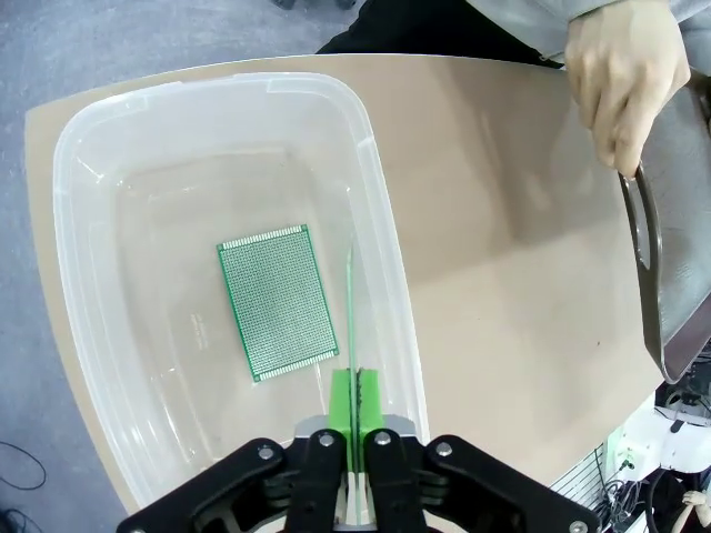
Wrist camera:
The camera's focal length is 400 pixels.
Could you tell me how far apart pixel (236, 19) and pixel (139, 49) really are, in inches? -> Around 13.5 in.
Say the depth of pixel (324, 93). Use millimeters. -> Roughly 248 mm.
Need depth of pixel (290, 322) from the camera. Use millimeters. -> Roughly 335 mm from the viewpoint.
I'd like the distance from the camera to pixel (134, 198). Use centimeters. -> Depth: 28.5 cm.
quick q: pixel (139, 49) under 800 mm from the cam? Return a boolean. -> false
